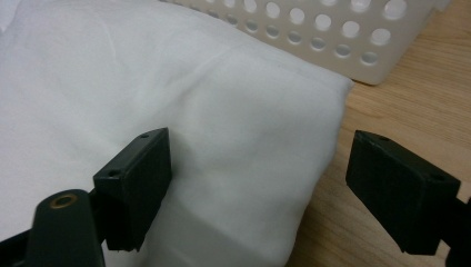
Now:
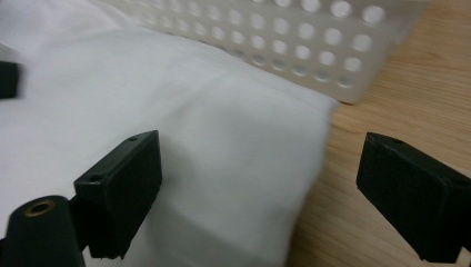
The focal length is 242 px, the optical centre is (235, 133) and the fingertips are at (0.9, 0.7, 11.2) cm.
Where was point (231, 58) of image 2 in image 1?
[236, 32]
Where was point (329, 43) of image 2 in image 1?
[355, 11]
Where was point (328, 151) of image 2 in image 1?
[342, 136]
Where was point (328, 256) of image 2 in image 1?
[339, 249]
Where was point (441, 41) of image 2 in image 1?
out of view
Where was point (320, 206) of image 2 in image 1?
[332, 194]
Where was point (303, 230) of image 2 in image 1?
[313, 220]
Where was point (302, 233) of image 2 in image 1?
[312, 222]
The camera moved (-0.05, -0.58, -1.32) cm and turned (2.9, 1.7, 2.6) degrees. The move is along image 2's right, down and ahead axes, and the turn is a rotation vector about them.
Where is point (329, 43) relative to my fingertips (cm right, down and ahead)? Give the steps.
Match in image 1: (355, 11)
Lens distortion: small
Without the rotation = (355, 11) rotated by (-2.9, -1.7, -2.6) degrees = (338, 23)
Parallax in y = 23 - 43 = -20 px
Pixels from centre = 23 - 133 = -110 px
Depth = (focal length × move down - pixels from centre × move ahead) / parallax = (242 × (-0.58) - (-110) × (-1.32)) / (-20) = (-140.36 - 145.2) / (-20) = -285.56 / (-20) = 14.3 cm
Right of the camera = (x - centre x) × depth / focal length = (329 - 235) × 14.3 / 242 = 5.6 cm
Down from the camera = (y - centre y) × depth / focal length = (43 - 133) × 14.3 / 242 = -5.3 cm
Offset = (right, down, depth) - fingertips = (5.6, -5.3, 14.3) - (0.9, 0.7, 11.2) = (4.7, -6.0, 3.1) cm
Is that point where the fingertips would close? no
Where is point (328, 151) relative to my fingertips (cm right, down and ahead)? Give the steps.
Match in image 1: (342, 136)
Lens distortion: small
Without the rotation = (342, 136) rotated by (-2.9, -1.7, -2.6) degrees = (334, 144)
Parallax in y = 144 - 151 = -7 px, too small to triangulate
Depth by eye ≈ 15.2 cm
Right of the camera = (x - centre x) × depth / focal length = (328 - 235) × 15.2 / 242 = 5.8 cm
Down from the camera = (y - centre y) × depth / focal length = (151 - 133) × 15.2 / 242 = 1.1 cm
Offset = (right, down, depth) - fingertips = (5.8, 1.1, 15.2) - (0.9, 0.7, 11.2) = (4.9, 0.4, 4.0) cm
Is that point where the fingertips would close? no
